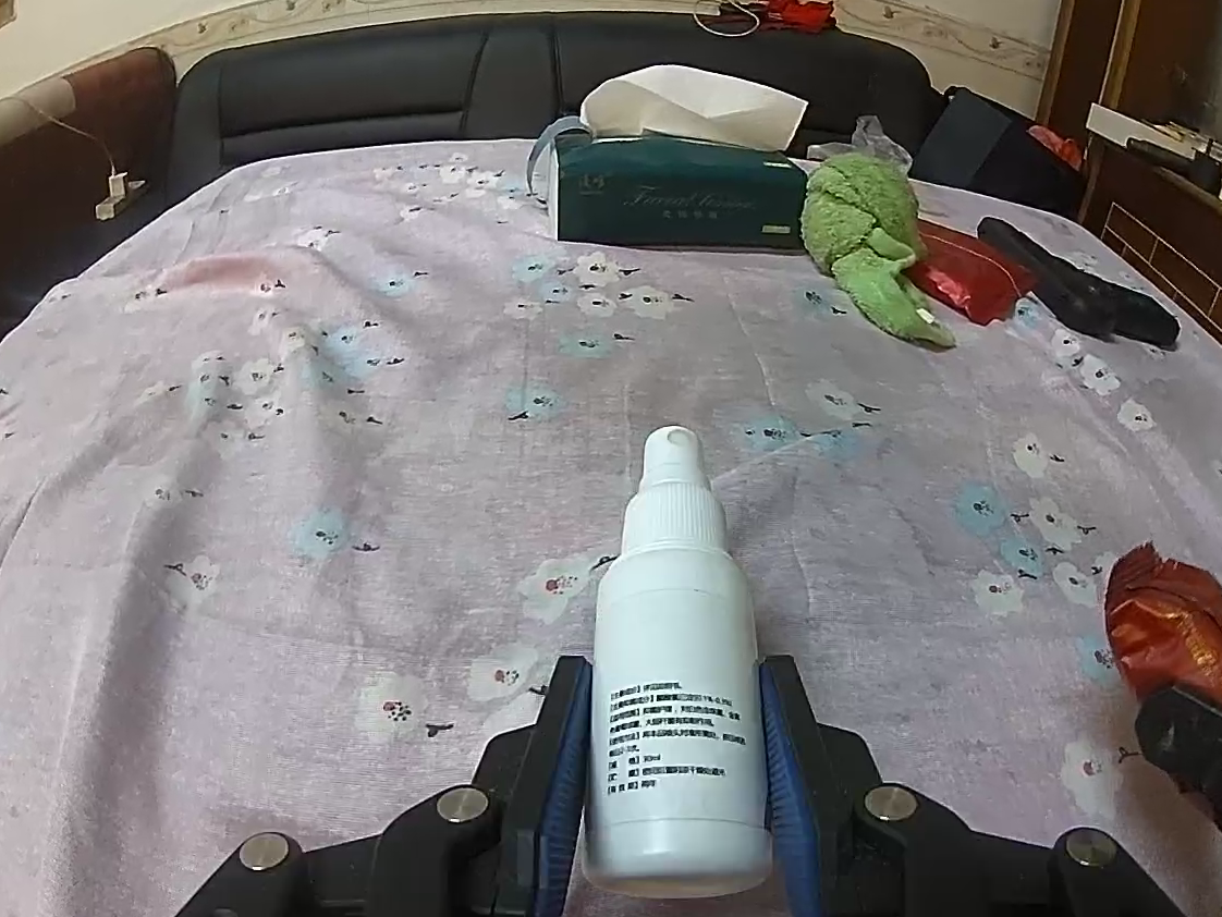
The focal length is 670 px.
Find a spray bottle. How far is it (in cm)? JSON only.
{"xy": [677, 650], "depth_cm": 10.7}
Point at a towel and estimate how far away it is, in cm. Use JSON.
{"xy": [874, 234], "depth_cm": 33.3}
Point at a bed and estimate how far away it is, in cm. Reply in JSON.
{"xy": [247, 485], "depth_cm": 19.5}
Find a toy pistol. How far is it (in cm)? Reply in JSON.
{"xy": [1078, 284], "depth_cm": 38.0}
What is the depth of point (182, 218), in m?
0.39
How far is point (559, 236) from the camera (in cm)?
34.7
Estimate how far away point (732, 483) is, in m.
0.22
